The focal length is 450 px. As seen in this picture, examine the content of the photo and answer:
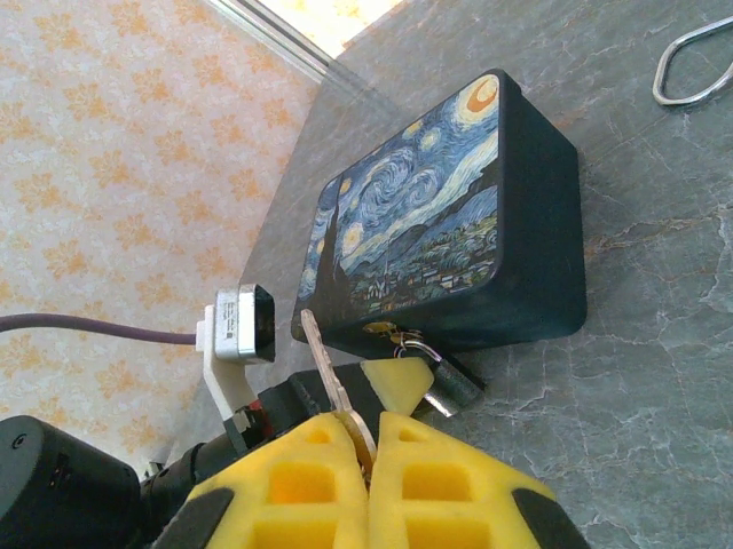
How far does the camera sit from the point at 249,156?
0.76 metres

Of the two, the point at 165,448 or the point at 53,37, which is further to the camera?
the point at 165,448

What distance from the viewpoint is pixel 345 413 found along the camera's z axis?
9.0 cm

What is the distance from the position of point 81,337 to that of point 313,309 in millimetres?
516

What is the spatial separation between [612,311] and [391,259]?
112 millimetres

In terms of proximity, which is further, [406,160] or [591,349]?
[406,160]

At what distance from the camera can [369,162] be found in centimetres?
30.6

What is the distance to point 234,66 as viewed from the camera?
0.74m

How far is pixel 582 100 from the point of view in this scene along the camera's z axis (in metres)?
0.28

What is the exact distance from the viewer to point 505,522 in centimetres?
5.7

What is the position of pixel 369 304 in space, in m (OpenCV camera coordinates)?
(-0.001, 0.018, 0.243)

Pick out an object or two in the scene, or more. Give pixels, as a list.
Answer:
- key (325, 365)

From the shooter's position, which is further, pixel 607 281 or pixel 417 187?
pixel 417 187

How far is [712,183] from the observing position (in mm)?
198

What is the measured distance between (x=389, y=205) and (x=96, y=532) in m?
0.21

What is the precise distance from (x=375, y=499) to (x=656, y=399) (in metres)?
0.17

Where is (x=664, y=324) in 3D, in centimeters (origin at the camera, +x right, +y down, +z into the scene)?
(12.7, 2.3, 19.3)

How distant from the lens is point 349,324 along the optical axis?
25.2 cm
